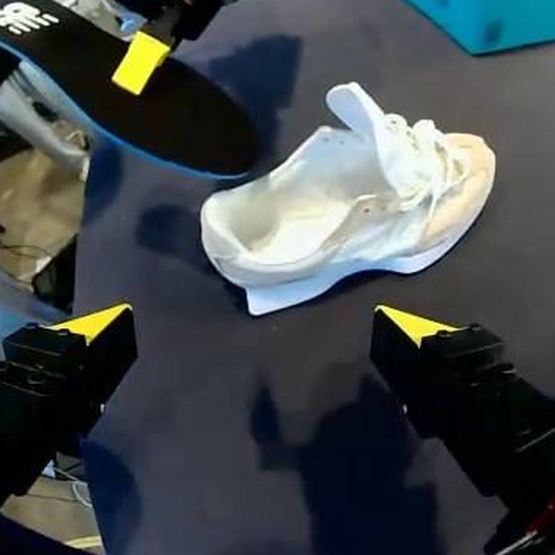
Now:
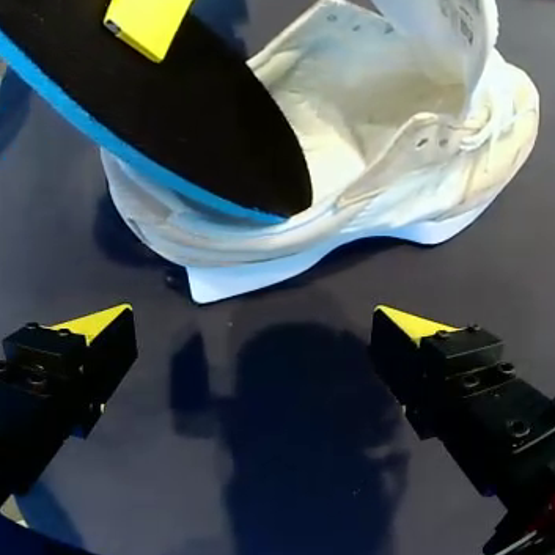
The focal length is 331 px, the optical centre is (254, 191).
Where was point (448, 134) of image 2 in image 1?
[386, 203]
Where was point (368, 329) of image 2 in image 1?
[369, 330]
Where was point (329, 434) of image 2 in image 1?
[339, 405]
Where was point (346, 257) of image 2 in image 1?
[350, 284]
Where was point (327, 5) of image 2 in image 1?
[321, 133]
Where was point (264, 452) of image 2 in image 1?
[294, 417]
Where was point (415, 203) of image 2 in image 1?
[385, 244]
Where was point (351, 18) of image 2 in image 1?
[337, 137]
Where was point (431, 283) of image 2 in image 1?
[411, 300]
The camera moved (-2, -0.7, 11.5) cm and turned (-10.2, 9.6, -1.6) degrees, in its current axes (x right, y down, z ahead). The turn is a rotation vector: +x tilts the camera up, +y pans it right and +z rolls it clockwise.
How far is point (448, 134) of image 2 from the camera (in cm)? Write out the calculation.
Match in image 1: (386, 203)
Lens distortion: too large to triangulate
Depth ≈ 10.7 cm
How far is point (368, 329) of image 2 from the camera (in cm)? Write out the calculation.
Match in image 1: (369, 330)
Lens distortion: too large to triangulate
Depth ≈ 17.9 cm
